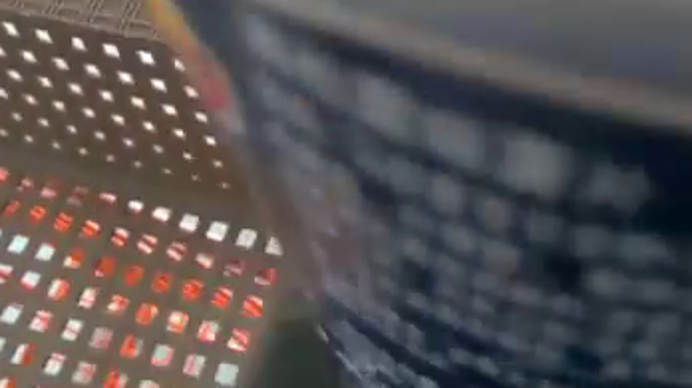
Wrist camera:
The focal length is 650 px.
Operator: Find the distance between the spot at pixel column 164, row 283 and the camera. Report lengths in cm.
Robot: 22.2 cm
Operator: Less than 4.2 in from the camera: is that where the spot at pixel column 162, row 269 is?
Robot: no
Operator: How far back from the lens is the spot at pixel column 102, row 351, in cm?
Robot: 21.6 cm
